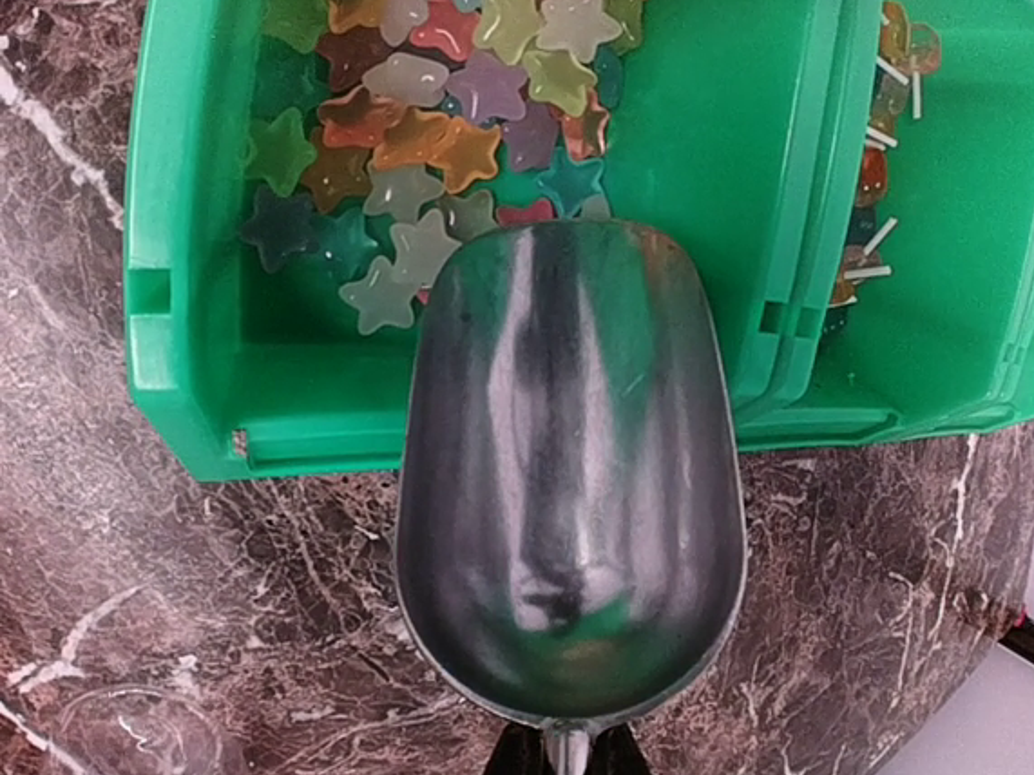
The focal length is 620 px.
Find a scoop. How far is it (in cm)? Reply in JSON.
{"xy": [573, 513], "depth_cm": 8.1}
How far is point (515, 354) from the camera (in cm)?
8.8
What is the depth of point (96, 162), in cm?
11.9
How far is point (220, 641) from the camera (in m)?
0.17
